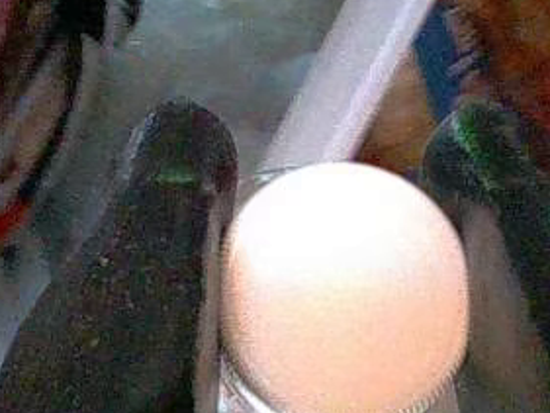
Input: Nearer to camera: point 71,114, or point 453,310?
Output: Point 453,310.
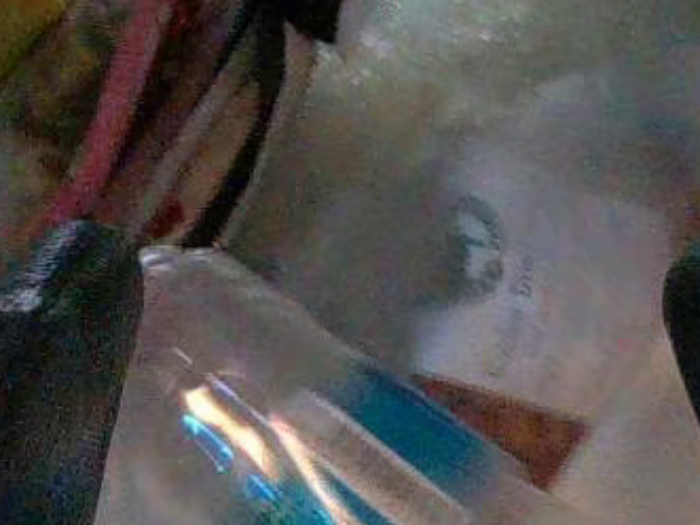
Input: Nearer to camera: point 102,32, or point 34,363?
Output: Point 34,363.
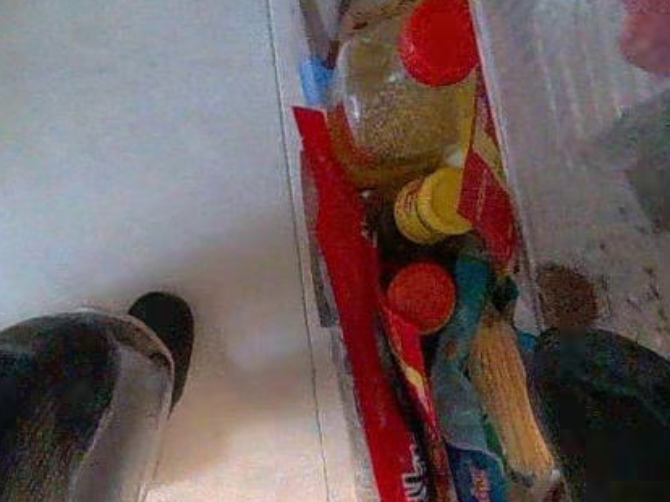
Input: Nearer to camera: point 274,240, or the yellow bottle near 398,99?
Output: The yellow bottle near 398,99.
